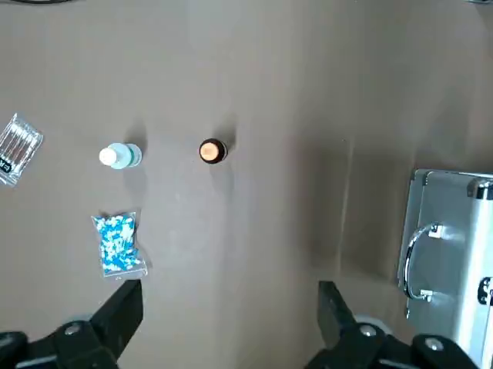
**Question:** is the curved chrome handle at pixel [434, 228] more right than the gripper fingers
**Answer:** yep

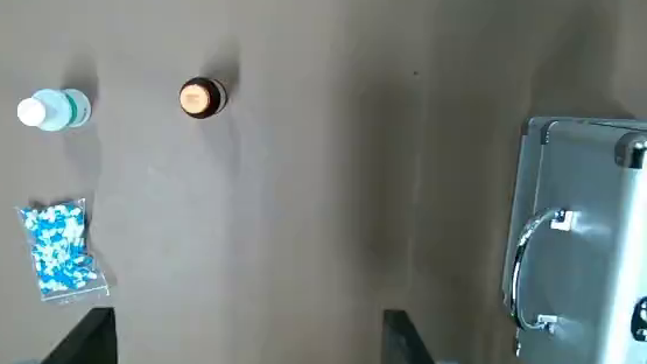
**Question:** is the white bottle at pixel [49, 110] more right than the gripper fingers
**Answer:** nope

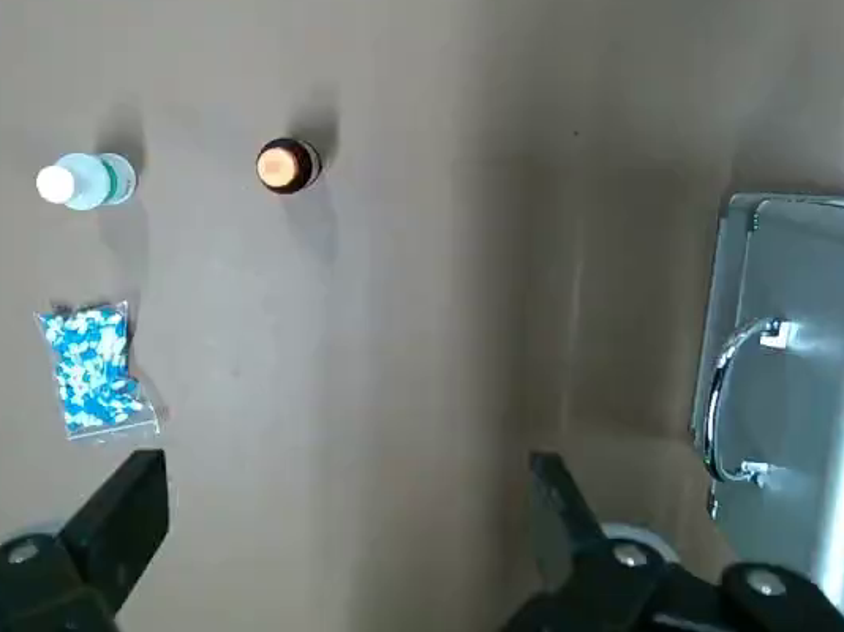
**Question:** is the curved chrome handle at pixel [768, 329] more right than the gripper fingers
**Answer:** yep

